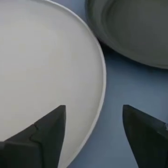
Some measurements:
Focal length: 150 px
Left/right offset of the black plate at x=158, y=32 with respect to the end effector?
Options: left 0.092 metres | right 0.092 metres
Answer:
right 0.092 metres
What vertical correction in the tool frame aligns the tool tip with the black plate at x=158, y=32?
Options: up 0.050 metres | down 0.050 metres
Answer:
up 0.050 metres
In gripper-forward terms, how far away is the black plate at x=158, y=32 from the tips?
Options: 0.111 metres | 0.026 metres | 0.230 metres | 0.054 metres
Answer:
0.111 metres
